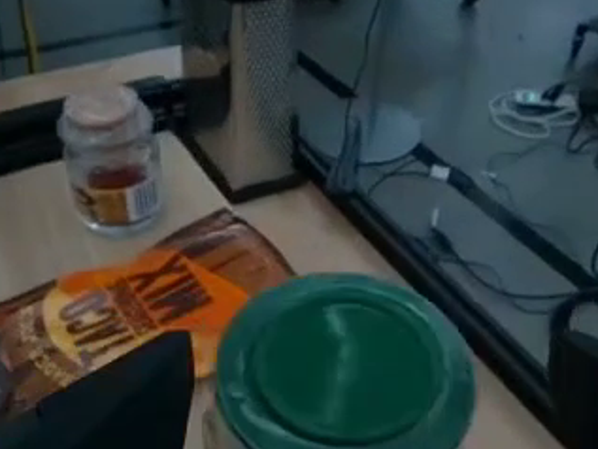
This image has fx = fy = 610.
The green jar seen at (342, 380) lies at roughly 9.7 cm from the camera.
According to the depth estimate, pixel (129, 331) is 22.9 cm from the camera.
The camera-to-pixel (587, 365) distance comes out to 9.1 cm.
